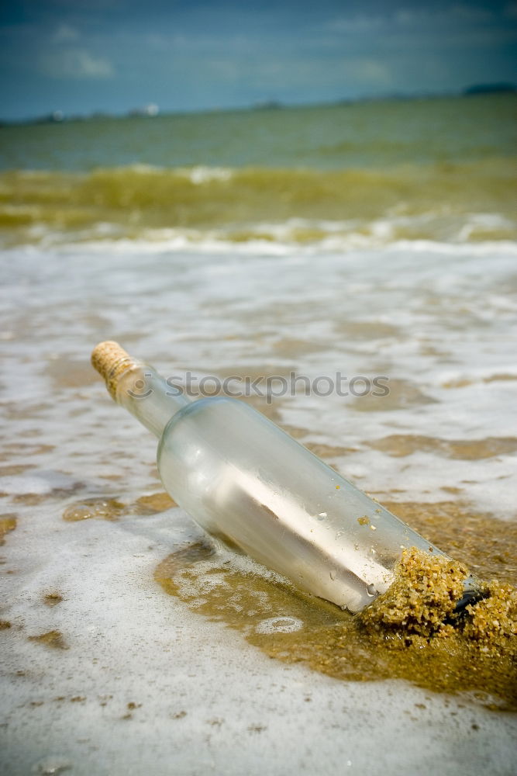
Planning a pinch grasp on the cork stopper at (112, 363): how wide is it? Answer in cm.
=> 2.6 centimetres.
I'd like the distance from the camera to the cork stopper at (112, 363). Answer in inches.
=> 25.6 inches.
